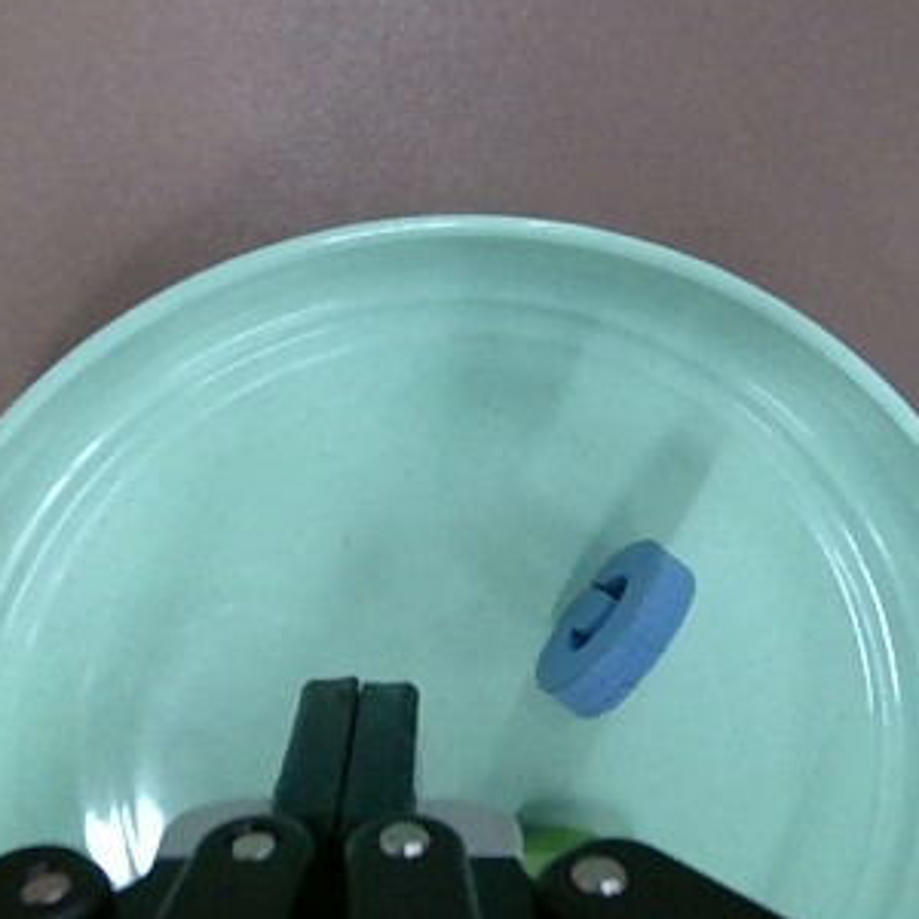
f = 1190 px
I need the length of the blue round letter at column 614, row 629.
0.031 m
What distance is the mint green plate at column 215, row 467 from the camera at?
0.206 m
